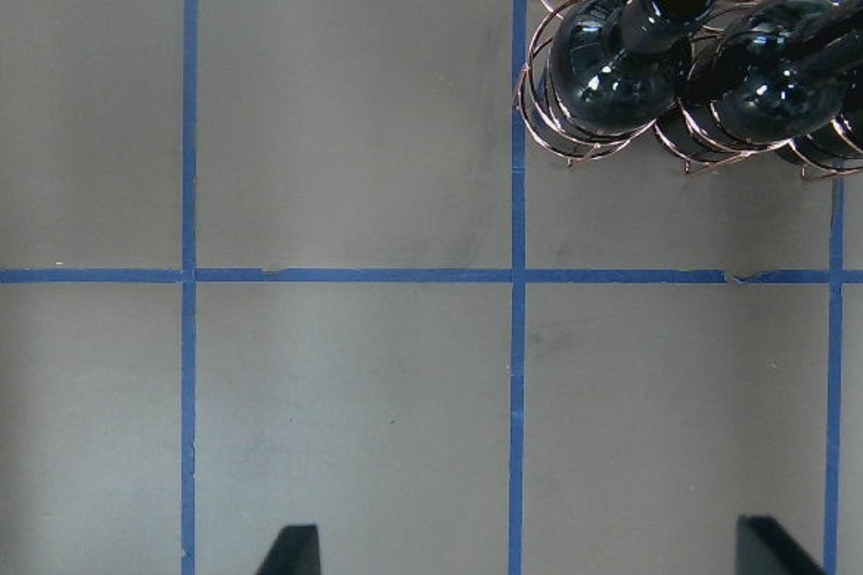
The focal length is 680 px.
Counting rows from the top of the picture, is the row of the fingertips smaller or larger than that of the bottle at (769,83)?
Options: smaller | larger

larger

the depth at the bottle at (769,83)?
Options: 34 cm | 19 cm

34 cm

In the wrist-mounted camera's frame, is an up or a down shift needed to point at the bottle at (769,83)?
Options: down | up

up

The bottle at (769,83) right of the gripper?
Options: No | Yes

Yes

